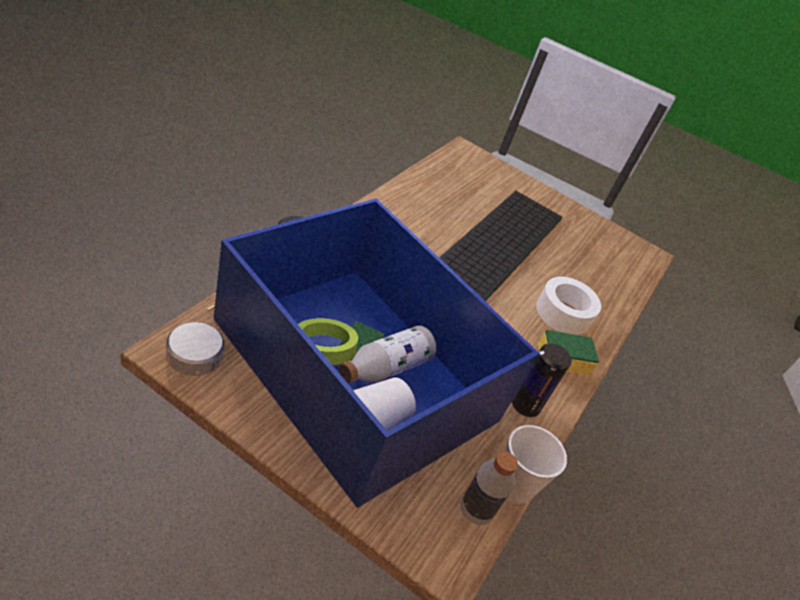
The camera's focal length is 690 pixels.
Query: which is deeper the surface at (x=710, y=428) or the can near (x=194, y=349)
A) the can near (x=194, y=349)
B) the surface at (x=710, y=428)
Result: B
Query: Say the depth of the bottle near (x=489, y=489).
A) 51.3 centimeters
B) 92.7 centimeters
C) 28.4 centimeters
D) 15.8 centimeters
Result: B
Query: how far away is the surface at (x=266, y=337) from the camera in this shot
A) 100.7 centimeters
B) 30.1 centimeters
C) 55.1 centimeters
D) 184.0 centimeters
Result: A
